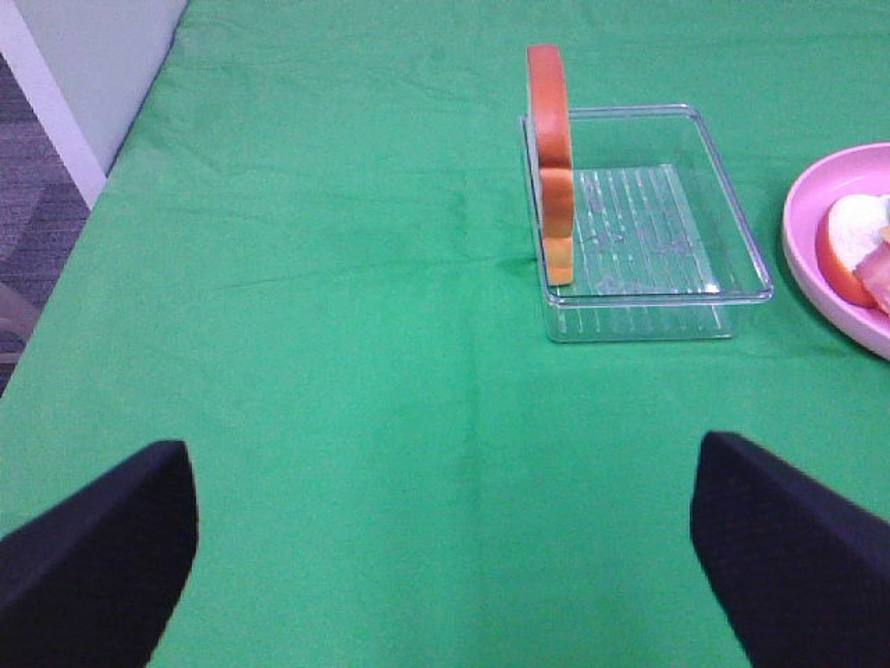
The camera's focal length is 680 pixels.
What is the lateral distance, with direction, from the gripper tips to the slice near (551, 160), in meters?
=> Right 0.068 m.
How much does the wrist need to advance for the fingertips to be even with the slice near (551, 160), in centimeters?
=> 29.9 cm.
